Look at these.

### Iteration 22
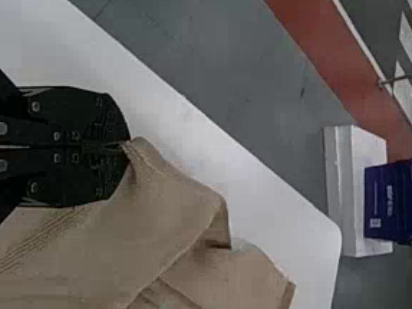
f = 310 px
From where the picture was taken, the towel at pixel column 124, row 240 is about 0.37 metres away.
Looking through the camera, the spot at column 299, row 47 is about 2.17 metres away.
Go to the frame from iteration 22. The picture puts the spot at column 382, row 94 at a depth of 3.06 metres.

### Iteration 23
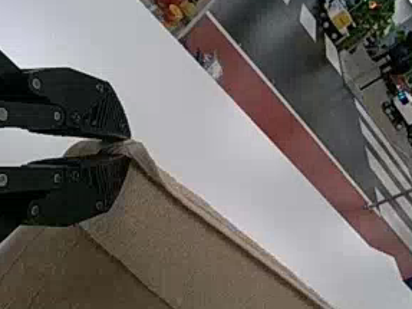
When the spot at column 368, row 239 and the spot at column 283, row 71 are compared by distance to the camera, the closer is the spot at column 368, row 239.
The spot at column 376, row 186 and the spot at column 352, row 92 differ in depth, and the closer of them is the spot at column 376, row 186.
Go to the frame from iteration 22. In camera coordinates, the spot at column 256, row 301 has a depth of 0.53 metres.

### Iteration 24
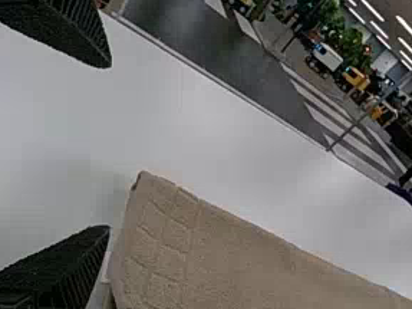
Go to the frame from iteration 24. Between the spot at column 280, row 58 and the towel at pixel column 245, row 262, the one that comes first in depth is the towel at pixel column 245, row 262.
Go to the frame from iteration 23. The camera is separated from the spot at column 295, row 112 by 3.21 metres.
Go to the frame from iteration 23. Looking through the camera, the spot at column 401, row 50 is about 6.78 metres away.
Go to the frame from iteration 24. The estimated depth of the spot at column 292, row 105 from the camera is 4.45 metres.
